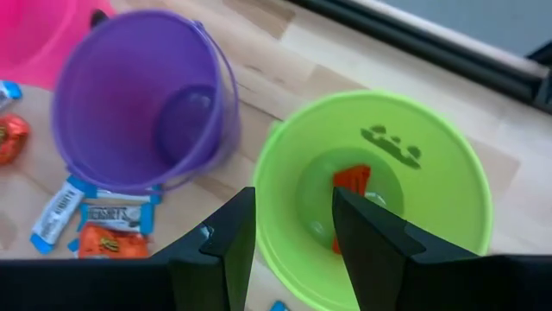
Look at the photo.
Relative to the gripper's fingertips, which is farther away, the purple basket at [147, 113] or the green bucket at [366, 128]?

the purple basket

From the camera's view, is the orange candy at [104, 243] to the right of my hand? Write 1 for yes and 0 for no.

0

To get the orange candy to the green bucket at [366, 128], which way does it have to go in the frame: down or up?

up

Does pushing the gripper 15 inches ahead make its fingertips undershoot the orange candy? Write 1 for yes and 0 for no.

0

